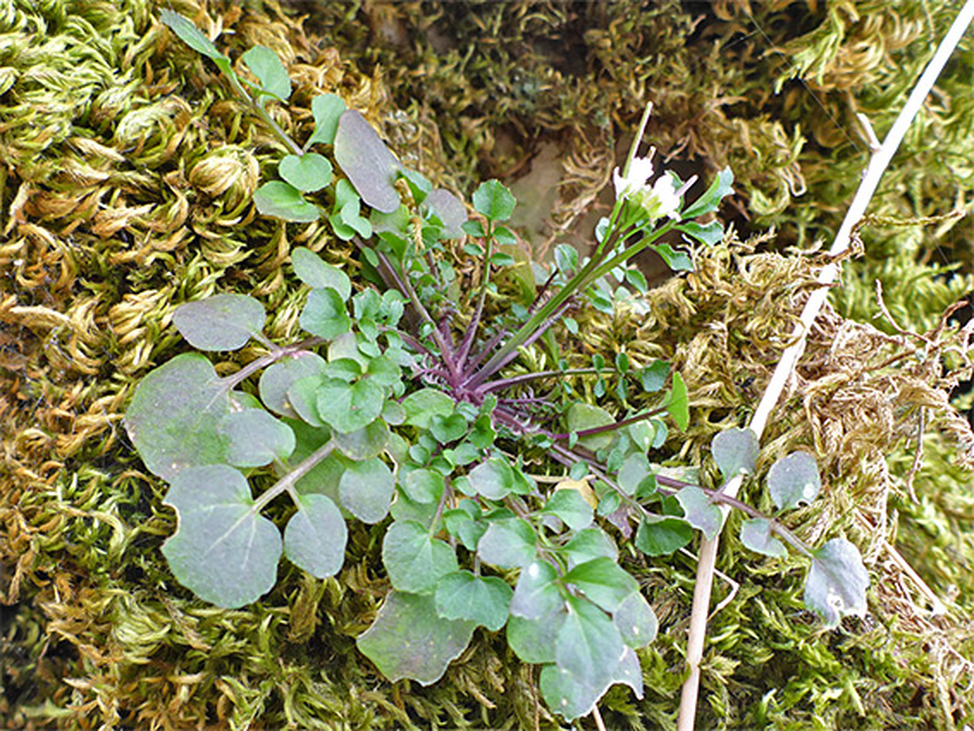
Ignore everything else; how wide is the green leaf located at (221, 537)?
1.6 cm

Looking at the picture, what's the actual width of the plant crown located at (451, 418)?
9.0 cm

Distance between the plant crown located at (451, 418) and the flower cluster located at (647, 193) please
3.8 cm

